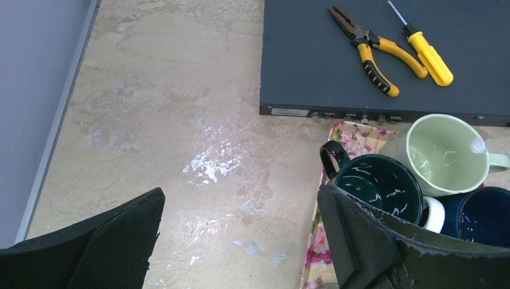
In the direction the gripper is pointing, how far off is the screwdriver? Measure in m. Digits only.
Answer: 0.217
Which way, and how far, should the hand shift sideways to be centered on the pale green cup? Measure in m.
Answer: right by 0.229
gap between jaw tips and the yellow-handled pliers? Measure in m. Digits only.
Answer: 0.306
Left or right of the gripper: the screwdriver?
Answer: right
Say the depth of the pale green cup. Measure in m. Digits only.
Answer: 0.315
